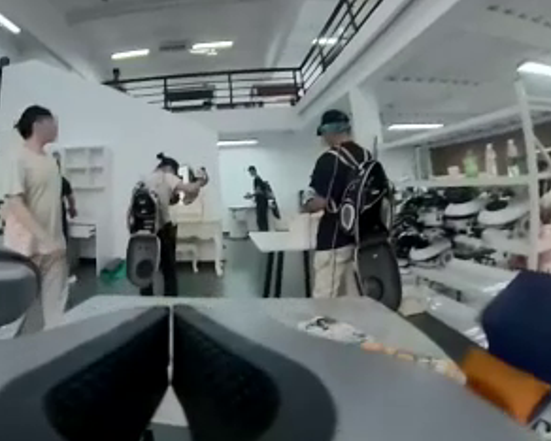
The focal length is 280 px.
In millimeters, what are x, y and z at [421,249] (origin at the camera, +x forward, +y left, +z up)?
(2918, -1452, -313)

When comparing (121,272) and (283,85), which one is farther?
(283,85)

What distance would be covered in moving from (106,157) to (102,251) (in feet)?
4.64

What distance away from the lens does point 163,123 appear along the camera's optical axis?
3.72 meters

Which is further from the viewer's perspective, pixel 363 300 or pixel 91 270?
pixel 91 270

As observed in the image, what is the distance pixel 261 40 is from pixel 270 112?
11.838 ft

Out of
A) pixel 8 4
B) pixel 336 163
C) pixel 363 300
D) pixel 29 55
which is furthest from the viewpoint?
pixel 29 55

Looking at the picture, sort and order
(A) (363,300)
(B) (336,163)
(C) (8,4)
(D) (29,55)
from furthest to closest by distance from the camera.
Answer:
1. (D) (29,55)
2. (C) (8,4)
3. (B) (336,163)
4. (A) (363,300)

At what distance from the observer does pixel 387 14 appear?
7.332ft

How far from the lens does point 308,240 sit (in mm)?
2294

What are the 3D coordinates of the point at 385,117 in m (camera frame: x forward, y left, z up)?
(5.461, -2.221, 1.889)

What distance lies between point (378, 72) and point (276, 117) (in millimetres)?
2744

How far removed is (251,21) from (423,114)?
4.67m

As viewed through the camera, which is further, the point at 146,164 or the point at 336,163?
the point at 146,164

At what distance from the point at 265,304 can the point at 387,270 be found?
2.989 feet

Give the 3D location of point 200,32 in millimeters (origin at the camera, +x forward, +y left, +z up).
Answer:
(6431, 1737, 5042)

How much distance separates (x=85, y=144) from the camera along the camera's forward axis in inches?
136.86

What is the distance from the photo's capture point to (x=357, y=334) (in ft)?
2.92

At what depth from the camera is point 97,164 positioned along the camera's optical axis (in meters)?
3.56

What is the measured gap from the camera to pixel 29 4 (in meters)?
3.26

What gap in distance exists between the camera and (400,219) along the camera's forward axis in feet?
10.10

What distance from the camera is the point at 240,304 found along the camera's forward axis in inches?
45.82

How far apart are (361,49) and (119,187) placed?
364.8 cm
